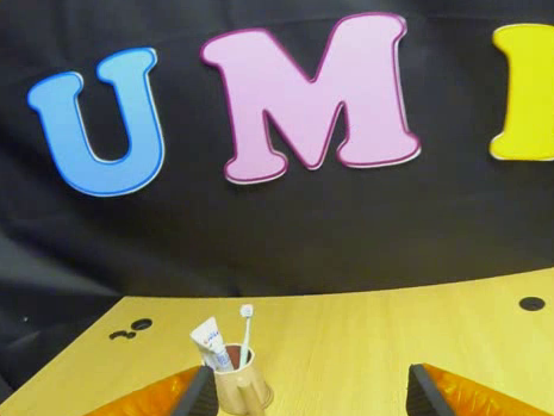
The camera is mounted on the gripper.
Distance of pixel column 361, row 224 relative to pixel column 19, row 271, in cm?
85.9 cm
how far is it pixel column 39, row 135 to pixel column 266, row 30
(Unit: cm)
53.2 cm
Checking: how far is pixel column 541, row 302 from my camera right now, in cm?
62.2 cm
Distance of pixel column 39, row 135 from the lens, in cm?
70.6 cm
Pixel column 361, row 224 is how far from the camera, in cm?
72.9 cm
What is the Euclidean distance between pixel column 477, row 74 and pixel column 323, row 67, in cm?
27.6 cm
